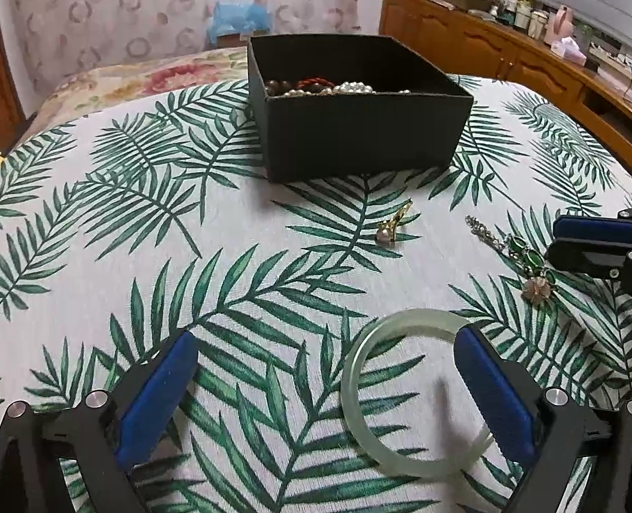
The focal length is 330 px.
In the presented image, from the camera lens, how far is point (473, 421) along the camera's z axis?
0.11 meters

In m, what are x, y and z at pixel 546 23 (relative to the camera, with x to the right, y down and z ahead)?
(1.139, -1.142, 0.999)

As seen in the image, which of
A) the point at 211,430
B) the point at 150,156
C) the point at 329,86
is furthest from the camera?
the point at 329,86

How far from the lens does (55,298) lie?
13.1 cm

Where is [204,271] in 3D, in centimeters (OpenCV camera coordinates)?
(-5.3, 0.7, 15.0)

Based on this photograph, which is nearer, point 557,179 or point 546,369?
point 546,369

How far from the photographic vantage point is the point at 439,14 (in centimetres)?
133.5

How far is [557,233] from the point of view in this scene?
0.15 metres

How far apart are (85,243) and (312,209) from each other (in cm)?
13.4

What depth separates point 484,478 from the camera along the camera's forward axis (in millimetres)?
95

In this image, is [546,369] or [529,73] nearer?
[546,369]

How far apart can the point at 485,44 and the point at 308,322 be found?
1.66m

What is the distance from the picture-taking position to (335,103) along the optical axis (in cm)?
15.2

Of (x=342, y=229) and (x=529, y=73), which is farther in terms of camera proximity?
(x=529, y=73)

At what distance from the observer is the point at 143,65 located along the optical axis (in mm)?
1010

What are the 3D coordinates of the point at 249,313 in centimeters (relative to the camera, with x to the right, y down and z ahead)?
(-2.9, 2.5, 13.8)

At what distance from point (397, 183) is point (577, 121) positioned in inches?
51.13

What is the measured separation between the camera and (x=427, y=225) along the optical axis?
17.6 centimetres

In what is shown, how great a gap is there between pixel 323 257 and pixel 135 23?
6.696 feet

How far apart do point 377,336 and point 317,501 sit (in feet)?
0.24

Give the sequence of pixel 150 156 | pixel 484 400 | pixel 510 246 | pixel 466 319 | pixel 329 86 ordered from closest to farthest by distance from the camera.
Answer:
pixel 484 400 → pixel 466 319 → pixel 510 246 → pixel 150 156 → pixel 329 86

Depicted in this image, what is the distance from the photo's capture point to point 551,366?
125 millimetres

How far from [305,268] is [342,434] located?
0.08m
